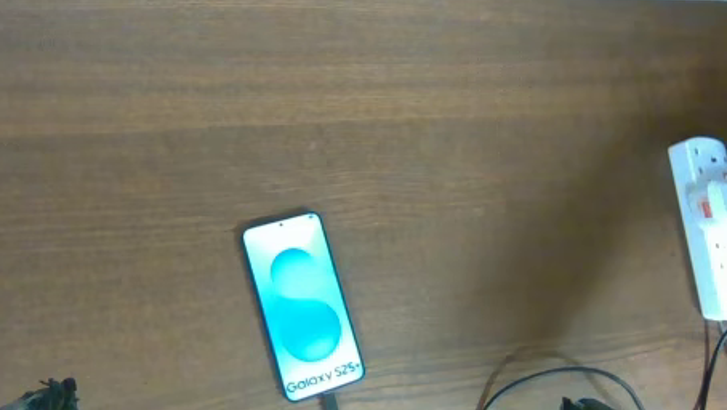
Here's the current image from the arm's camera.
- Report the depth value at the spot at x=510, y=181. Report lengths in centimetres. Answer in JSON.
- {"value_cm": 57.1}
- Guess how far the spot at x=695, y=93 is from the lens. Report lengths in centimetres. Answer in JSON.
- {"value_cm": 68.9}
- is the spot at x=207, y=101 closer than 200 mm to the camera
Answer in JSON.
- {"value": false}
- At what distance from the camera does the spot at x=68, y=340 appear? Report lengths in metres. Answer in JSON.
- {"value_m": 0.400}
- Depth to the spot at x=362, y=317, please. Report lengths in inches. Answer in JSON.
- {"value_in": 19.0}
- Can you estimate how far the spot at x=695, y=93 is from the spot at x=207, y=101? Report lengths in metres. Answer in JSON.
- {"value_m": 0.600}
